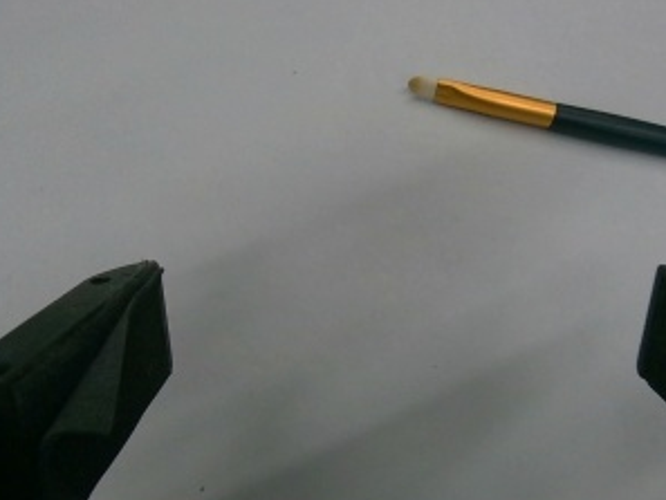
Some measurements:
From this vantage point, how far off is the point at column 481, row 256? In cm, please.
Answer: 13.0 centimetres, roughly.
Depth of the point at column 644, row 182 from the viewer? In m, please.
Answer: Maybe 0.136 metres.
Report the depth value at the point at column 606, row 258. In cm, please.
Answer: Looks like 12.8 centimetres.
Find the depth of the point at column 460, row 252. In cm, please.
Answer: 13.1 centimetres.
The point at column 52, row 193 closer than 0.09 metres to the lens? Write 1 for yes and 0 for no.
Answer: 0
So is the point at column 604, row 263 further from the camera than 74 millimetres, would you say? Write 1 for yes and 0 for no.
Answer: 1
